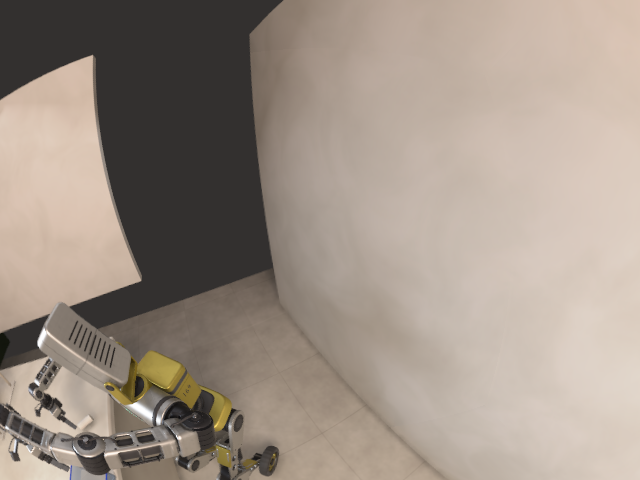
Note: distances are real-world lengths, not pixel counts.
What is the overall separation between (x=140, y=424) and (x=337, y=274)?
151.3 cm

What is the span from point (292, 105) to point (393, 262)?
3.007 ft

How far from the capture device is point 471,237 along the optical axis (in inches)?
22.37

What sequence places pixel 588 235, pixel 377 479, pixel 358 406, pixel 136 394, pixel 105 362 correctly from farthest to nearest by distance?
pixel 358 406, pixel 377 479, pixel 136 394, pixel 105 362, pixel 588 235

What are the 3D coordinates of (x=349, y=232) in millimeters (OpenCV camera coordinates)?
(127, -32, 1050)

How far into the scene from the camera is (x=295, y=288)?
1.872 metres

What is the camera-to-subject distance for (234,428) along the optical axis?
0.707 metres

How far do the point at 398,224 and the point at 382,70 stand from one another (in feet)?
1.686

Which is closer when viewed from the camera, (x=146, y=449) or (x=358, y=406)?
(x=146, y=449)

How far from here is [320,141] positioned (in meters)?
1.025

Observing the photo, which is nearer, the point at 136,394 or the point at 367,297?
the point at 136,394

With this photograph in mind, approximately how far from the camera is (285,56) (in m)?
1.028

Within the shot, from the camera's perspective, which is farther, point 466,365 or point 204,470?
point 204,470

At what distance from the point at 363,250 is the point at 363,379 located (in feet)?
2.978

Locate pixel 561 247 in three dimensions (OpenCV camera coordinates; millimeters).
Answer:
(535, 17, 352)

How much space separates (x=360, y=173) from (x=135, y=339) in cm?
260.9

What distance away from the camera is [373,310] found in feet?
3.479

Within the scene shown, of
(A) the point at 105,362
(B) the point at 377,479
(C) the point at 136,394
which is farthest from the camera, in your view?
(B) the point at 377,479

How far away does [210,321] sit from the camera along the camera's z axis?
2.187m

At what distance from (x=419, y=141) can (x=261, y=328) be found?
6.697 ft

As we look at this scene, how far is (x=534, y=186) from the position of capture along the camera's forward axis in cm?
38.2

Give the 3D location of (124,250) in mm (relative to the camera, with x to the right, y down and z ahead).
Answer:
(-1391, 75, 1349)

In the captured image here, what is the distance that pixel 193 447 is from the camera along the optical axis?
1.256 feet
